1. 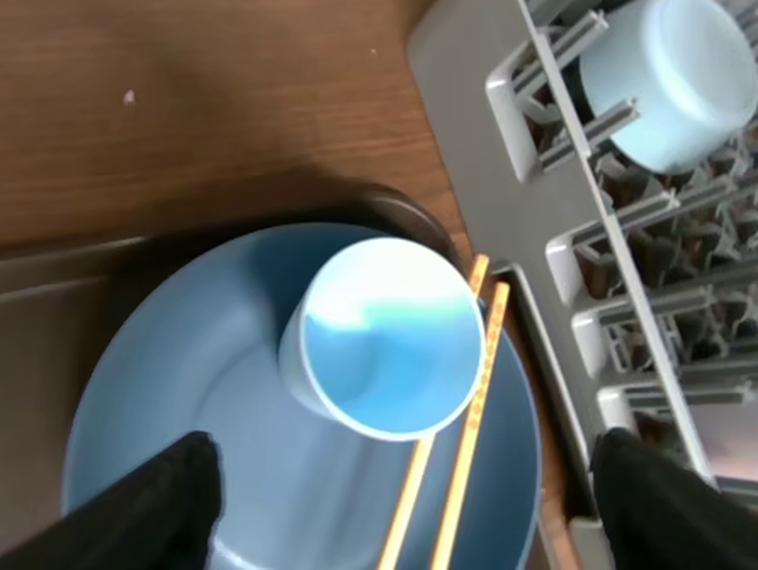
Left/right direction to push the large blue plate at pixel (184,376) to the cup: right.
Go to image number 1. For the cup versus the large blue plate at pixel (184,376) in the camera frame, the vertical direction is up.
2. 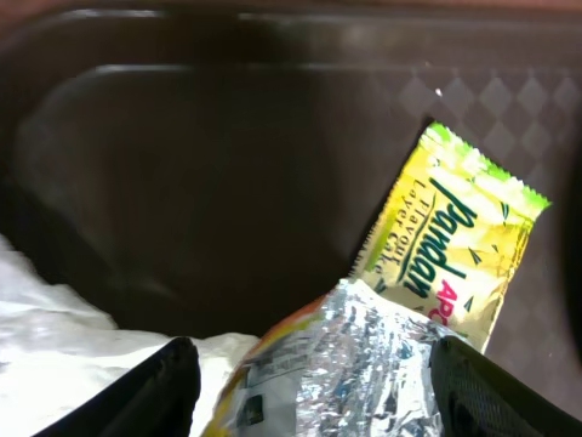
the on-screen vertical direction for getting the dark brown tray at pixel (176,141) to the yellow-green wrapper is down
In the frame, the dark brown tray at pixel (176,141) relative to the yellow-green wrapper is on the left.
